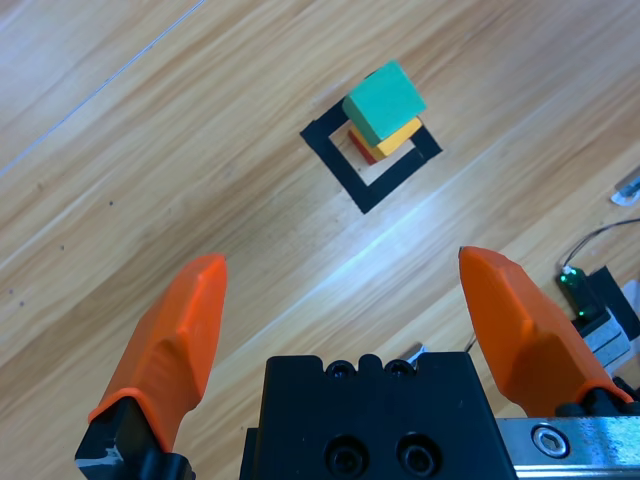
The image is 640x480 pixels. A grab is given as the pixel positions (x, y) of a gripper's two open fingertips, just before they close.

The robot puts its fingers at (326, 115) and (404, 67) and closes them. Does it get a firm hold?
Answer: Yes

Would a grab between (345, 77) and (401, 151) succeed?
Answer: Yes

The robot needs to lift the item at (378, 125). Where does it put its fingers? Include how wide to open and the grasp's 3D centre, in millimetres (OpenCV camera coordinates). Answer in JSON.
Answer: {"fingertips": [[355, 80], [412, 131]], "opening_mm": 58, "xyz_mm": [49, -104, 298]}

